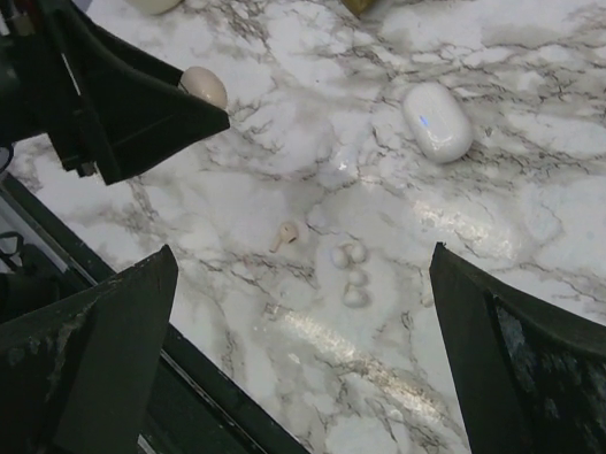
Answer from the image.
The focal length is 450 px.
The TCP must translate sideways to align with the plain white oval case at [440, 128], by 95 mm to the right.
To be level with the plain white oval case at [440, 128], the gripper must still advance 169 mm.
